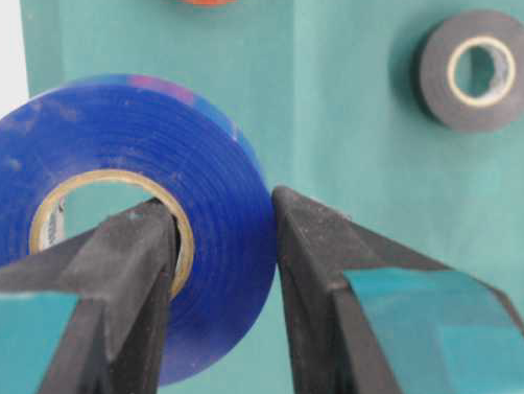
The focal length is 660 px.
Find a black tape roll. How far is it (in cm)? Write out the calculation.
Pixel: (492, 30)
Edge pixels: (480, 10), (480, 131)
Apparent size = 131 - 10 = 121 px
True size ≈ 6.5 cm
Depth = focal length · true size / apparent size = 660 · 6.5 / 121 = 35.5 cm
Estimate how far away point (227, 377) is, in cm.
40.1
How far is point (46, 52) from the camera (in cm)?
36.6
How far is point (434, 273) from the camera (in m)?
0.104
